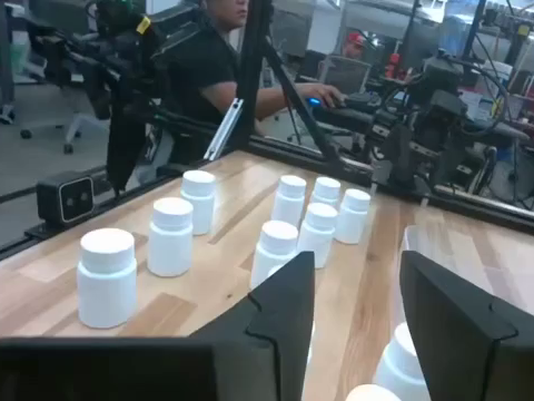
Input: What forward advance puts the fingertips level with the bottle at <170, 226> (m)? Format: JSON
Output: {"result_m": 0.211}
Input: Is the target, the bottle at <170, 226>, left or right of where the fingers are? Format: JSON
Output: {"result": "left"}
